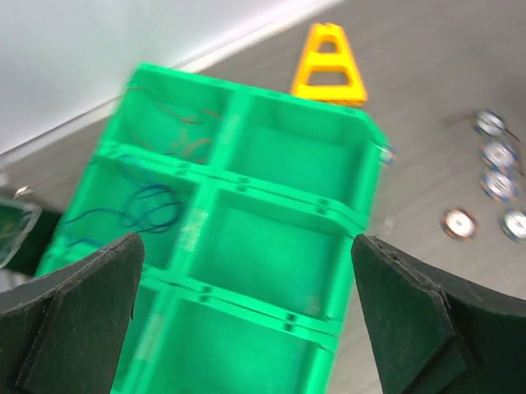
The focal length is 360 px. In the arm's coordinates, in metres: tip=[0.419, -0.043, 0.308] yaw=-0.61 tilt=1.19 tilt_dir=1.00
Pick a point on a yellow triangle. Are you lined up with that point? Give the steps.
Yellow triangle: at (348, 94)
Going straight down, the gripper lands at: (281, 289)
Error right in the picture ~ 0.096 m
Error up in the picture ~ 0.254 m
Picture right, in the arm's axes = (cos(yaw), sin(yaw)) = (cos(-0.61), sin(-0.61)) = (0.820, -0.573)
Picture up, in the arm's axes = (-sin(yaw), cos(yaw)) = (0.573, 0.820)
Move = error right * picture right + error up * picture up = 0.096 * (0.820, -0.573) + 0.254 * (0.573, 0.820) = (0.224, 0.153) m
New position = tip + move = (0.419, -0.043) + (0.224, 0.153) = (0.643, 0.110) m
Distance to move = sqrt(0.224**2 + 0.153**2) = 0.271 m
Lined up (within 0.02 m)? 0.271 >= 0.02, so no
